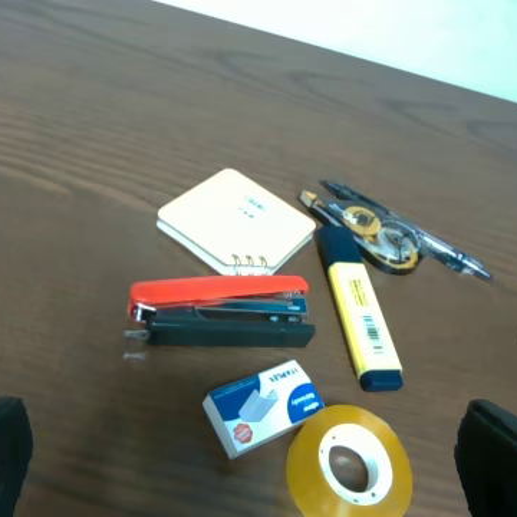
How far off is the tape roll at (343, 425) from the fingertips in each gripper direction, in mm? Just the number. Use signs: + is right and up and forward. [50, -96, 93]
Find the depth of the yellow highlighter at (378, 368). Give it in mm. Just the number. 252
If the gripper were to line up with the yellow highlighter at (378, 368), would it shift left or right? right
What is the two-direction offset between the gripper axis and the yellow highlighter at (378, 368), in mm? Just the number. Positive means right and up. [75, -92]
